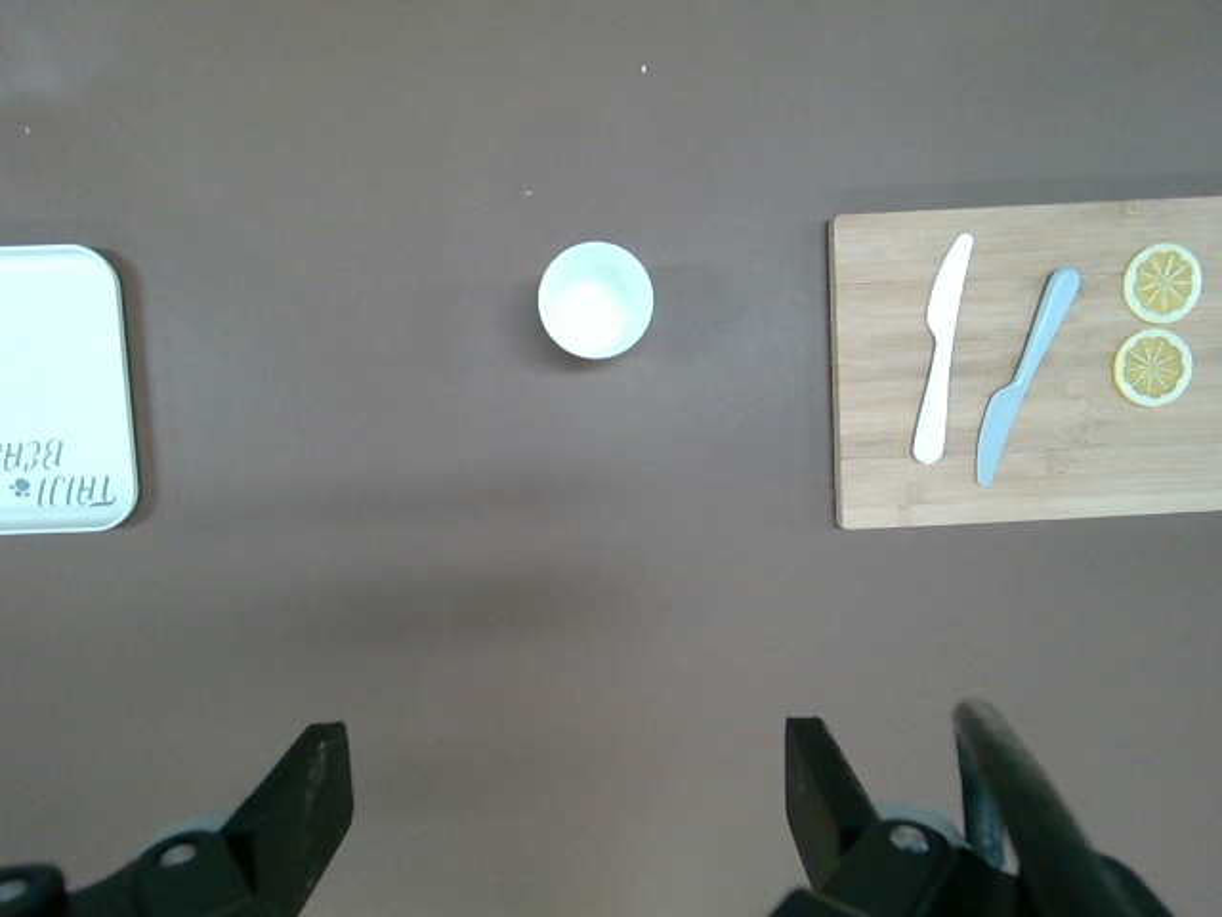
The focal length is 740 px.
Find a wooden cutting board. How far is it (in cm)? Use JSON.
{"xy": [1089, 453], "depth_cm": 56.3}
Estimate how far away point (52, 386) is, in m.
0.57
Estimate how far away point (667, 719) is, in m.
0.60
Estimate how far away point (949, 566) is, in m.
0.58
